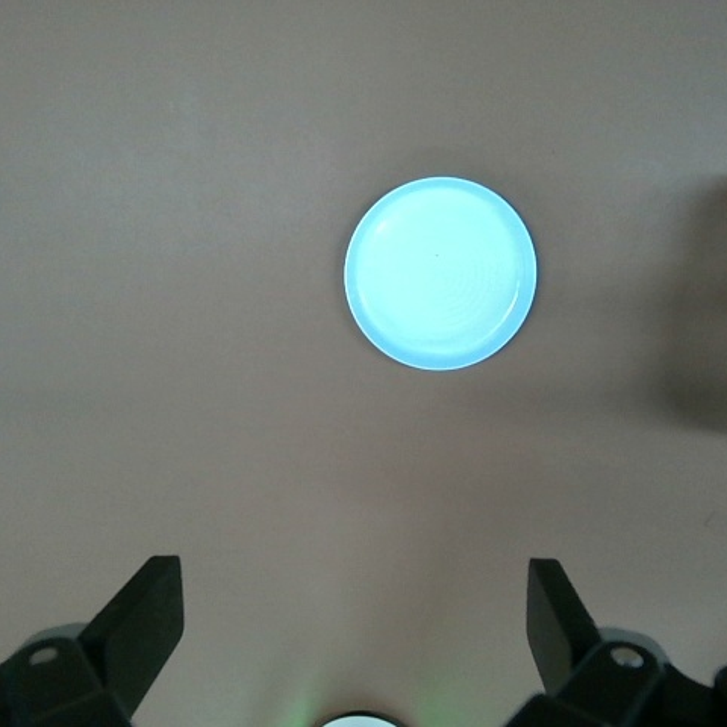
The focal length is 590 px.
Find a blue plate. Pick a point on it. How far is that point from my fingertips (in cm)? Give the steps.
Where the fingertips would meet: at (354, 591), depth ≈ 16.4 cm
Blue plate: at (441, 265), depth ≈ 58.0 cm
Ahead = object depth - fingertip depth = 58.0 - 16.4 = 41.6 cm
Right of the fingertips ≈ 6.0 cm
Down from the fingertips ≈ -16.5 cm
Total distance = sqrt(ahead^2 + right^2 + down^2) = sqrt(41.6^2 + 6.0^2 + (-16.5)^2) = 45.2 cm
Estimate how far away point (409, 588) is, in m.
0.663
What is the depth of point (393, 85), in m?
0.548
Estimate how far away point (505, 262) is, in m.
0.575
